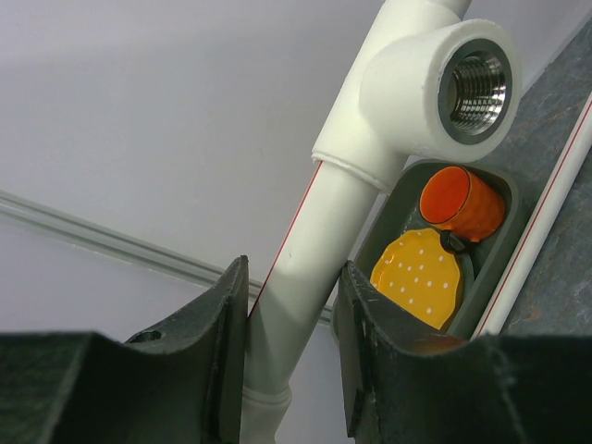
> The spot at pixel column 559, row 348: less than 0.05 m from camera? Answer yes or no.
Yes.
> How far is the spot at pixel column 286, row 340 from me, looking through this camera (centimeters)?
12.9 cm.
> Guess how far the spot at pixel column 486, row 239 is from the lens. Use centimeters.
50.6 cm.
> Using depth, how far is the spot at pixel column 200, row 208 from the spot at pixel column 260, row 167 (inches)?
4.8 in.
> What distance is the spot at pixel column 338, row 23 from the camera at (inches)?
19.5 in.
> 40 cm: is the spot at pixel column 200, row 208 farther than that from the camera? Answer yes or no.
Yes.
